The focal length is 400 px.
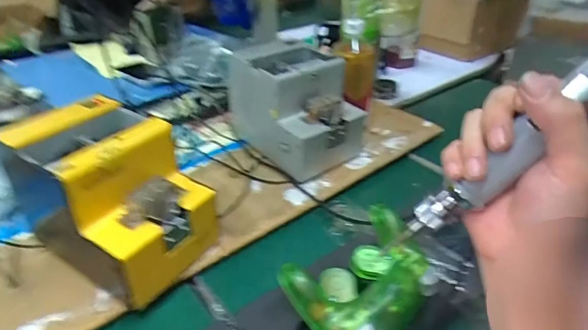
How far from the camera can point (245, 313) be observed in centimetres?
37.5

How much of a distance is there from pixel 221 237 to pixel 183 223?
0.082 meters

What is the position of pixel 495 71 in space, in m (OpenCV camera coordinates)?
(0.526, -0.246, 1.045)

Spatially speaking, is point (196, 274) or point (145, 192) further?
point (196, 274)

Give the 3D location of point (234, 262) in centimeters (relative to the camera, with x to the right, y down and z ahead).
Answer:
(-6.9, 11.4, 46.7)

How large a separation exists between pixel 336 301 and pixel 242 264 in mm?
138

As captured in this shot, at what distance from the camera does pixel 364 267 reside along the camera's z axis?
404 mm

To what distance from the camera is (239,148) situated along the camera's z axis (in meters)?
0.643

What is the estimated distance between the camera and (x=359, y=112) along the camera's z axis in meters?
0.589

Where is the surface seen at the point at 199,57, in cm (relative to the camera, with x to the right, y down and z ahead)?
(-19.6, -22.4, 83.1)

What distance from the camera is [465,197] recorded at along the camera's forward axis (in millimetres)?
270

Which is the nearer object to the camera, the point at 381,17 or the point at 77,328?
the point at 77,328

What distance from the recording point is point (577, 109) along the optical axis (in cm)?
21.3

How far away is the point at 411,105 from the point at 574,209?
63.6 cm

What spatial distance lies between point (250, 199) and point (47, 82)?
0.645 m

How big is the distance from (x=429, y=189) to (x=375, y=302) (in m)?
0.304

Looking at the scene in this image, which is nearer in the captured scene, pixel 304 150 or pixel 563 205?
pixel 563 205

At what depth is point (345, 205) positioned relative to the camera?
0.562 m

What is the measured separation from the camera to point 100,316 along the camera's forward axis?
395mm

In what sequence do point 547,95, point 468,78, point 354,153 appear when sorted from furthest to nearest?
point 468,78, point 354,153, point 547,95

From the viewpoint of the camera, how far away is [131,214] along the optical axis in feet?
1.278

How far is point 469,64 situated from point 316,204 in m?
0.769

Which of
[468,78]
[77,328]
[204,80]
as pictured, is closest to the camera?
[77,328]
